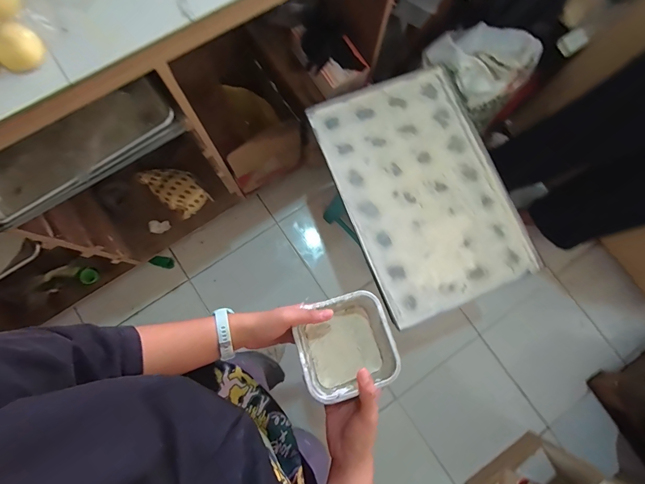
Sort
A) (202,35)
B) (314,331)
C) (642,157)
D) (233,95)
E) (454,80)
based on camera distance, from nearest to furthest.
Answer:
(314,331)
(202,35)
(642,157)
(454,80)
(233,95)

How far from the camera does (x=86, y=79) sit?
505 mm

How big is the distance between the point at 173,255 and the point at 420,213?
0.917 meters

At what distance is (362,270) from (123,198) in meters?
0.912

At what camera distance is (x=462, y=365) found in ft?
3.927

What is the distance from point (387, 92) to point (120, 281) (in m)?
1.096

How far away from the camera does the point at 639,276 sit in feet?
3.789

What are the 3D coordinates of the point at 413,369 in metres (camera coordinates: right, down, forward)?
(0.335, 0.468, 1.195)

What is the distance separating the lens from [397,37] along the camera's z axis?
3.479 feet

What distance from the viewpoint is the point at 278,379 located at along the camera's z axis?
1.179 metres

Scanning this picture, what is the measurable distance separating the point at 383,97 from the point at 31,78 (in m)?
0.731

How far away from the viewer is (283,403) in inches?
42.30

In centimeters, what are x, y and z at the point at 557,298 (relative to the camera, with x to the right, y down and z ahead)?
(93.9, 22.5, 129.5)

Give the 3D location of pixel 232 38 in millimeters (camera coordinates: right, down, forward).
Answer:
(-245, -556, 885)

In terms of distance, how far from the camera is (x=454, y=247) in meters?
0.819

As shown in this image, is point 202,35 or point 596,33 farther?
point 596,33

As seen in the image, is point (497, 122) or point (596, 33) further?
point (497, 122)

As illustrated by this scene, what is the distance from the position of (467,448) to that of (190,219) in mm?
1300

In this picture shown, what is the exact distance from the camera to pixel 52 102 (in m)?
0.503

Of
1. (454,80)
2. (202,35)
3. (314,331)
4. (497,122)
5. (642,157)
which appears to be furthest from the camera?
(497,122)

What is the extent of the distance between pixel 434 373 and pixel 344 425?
911 mm

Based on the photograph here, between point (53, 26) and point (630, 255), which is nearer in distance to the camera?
point (53, 26)

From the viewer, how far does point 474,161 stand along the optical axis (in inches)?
33.99
